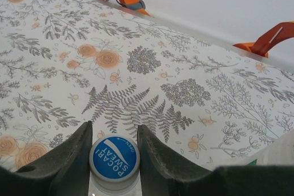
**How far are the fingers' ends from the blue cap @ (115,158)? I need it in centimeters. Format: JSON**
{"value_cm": 2.9}

